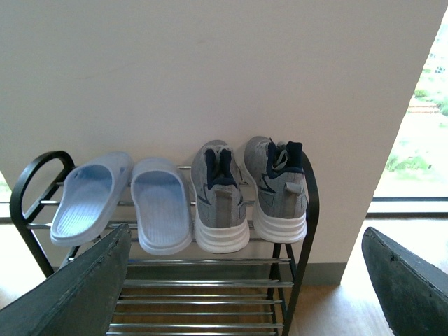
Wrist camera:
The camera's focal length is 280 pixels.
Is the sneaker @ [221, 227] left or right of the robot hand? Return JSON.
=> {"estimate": "left"}
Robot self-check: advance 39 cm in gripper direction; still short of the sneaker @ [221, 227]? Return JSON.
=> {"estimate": false}
